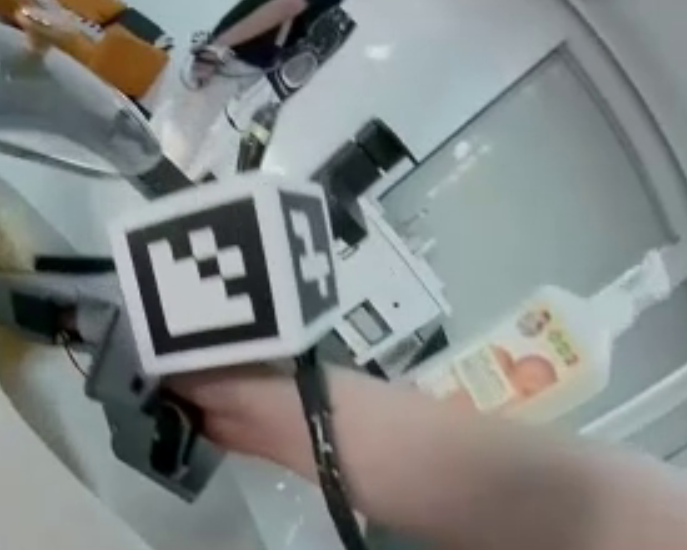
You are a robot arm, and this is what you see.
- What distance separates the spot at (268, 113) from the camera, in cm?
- 148.0 centimetres.
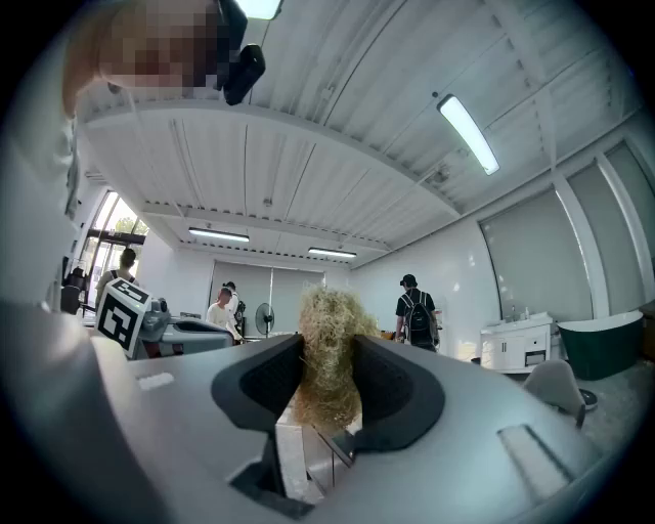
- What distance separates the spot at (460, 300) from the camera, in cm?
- 219.8 centimetres.
